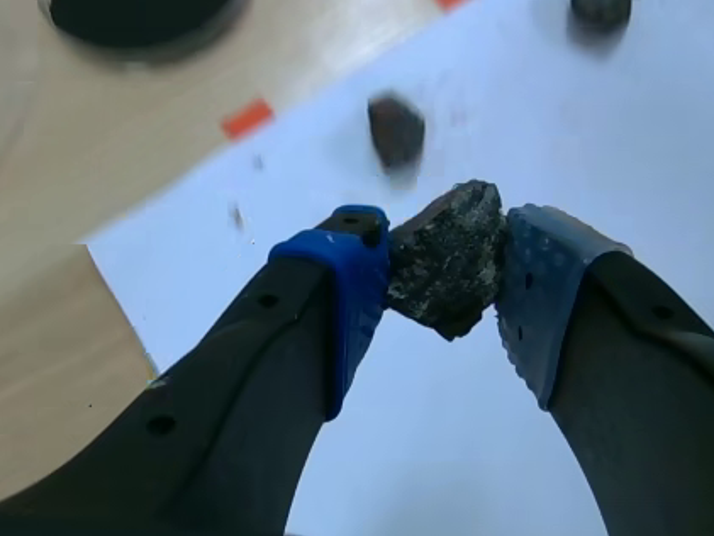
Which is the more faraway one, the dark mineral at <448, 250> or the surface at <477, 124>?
surface at <477, 124>
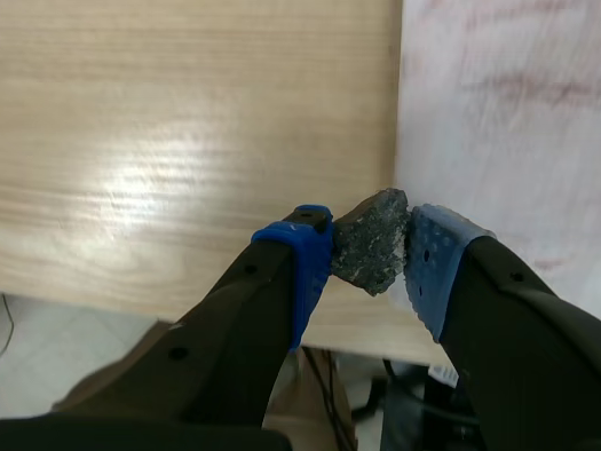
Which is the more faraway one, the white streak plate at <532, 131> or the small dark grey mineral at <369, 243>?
small dark grey mineral
